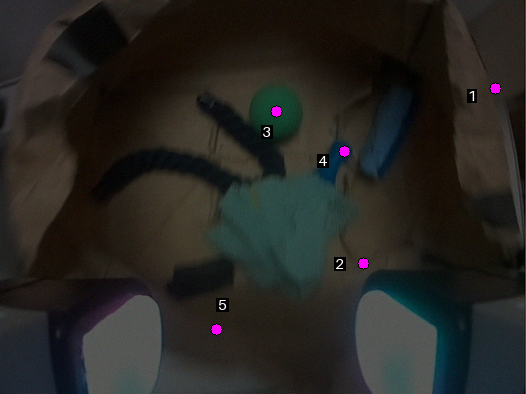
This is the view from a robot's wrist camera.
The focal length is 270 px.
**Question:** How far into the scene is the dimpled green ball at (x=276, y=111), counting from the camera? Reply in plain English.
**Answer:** Maybe 211 millimetres.

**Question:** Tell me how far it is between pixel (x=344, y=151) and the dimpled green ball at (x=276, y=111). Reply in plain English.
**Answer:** It comes to 63 millimetres.

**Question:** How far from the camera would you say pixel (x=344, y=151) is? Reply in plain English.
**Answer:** About 219 millimetres from the camera.

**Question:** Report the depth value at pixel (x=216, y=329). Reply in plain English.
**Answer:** 220 millimetres from the camera.

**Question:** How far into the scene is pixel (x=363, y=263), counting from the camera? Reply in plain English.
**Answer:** That's 219 millimetres.

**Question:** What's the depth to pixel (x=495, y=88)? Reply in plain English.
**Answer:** Approximately 208 millimetres.

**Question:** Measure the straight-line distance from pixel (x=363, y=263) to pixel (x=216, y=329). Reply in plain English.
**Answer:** Approximately 132 millimetres.

